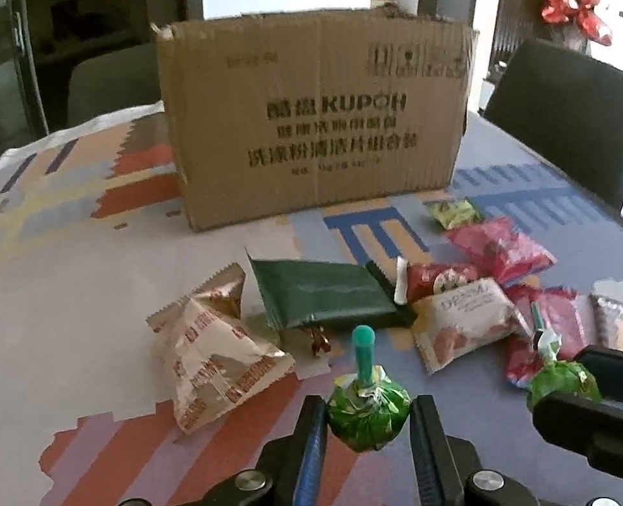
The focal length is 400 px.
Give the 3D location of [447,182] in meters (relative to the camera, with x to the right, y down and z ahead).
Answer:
(0.119, -0.066, 0.334)

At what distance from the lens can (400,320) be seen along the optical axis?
0.21 meters

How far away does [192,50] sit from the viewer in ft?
0.69

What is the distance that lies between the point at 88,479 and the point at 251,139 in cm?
22.6

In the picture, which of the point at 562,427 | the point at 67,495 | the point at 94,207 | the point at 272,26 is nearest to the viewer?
the point at 562,427

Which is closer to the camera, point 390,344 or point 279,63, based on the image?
point 390,344

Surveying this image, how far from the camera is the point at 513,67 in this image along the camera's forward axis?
739 millimetres

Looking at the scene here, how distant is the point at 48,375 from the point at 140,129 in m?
0.43

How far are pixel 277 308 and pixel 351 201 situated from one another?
16.6cm

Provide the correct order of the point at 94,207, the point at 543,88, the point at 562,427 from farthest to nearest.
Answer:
the point at 543,88
the point at 94,207
the point at 562,427

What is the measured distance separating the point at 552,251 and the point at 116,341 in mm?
316

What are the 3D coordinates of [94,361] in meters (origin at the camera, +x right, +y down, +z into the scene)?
(-0.132, 0.059, 0.206)

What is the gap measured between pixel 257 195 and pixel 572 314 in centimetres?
23.0

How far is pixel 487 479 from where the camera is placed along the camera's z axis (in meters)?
0.07

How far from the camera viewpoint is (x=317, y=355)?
198 millimetres

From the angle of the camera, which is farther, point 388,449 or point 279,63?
point 279,63

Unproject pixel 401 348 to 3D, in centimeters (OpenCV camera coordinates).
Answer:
(4.8, 5.1, 20.4)

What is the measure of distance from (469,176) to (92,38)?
3356 mm

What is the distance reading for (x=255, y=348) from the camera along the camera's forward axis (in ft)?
0.56

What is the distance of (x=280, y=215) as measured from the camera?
12.23 inches

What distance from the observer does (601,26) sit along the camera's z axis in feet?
5.59

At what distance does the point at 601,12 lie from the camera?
6.067 ft

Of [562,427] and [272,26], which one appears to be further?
[272,26]
